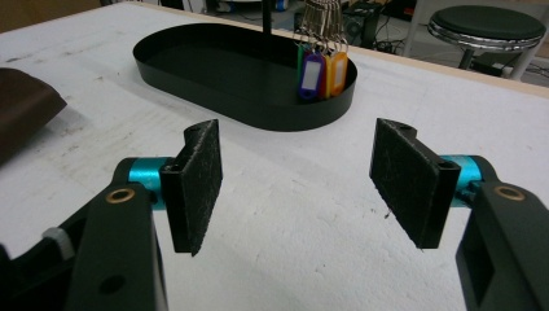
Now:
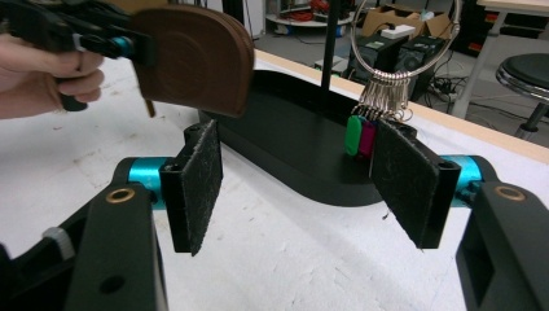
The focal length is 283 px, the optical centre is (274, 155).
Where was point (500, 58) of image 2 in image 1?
[430, 15]
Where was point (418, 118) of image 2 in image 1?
[360, 55]
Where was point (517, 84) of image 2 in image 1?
[446, 34]
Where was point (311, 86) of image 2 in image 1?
[253, 33]
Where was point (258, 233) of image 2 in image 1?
hidden
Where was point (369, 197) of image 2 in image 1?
[318, 118]
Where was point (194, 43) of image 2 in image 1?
out of view
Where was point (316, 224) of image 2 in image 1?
[271, 149]
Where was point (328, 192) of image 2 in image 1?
[279, 117]
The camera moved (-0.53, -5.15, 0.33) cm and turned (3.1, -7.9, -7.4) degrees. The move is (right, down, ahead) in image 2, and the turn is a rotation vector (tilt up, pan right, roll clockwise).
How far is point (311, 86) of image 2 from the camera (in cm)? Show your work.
In image 1: (253, 33)
Lens distortion: small
Without the rotation = (253, 33) rotated by (-3.1, 7.9, 7.4) degrees = (307, 51)
Disparity in y = 51 - 86 = -35 px
Pixels from centre = 51 - 155 = -104 px
Depth = (focal length * move down - pixels from centre * move ahead) / disparity = (283 * (-5.15) - (-104) * 0.33) / (-35) = (-1457.45 - (-34.32)) / (-35) = -1423.13 / (-35) = 40.7 cm
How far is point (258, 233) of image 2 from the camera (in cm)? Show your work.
In image 1: hidden, so can't triangulate
Depth: about 24.4 cm
